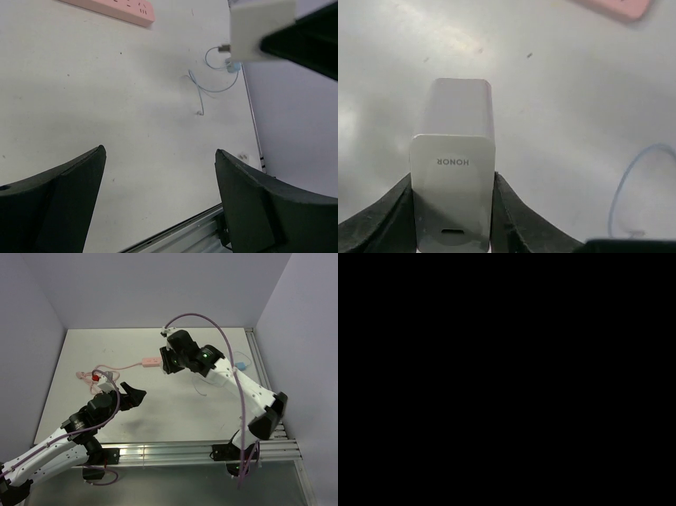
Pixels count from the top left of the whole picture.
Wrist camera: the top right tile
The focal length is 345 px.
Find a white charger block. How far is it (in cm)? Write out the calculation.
Location: (453, 184)
Opposite edges: (410, 167), (494, 167)
Size in the image = 494 − 410 = 84 px
Real size ≈ 3.0 cm
Distance from the camera = focal length × real size / size in the image = 345 × 3.0 / 84 = 12.3 cm
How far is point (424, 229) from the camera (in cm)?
13.1
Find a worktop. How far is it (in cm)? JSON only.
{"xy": [355, 105], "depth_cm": 41.0}
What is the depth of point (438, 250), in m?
0.136
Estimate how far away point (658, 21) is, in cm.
35.7
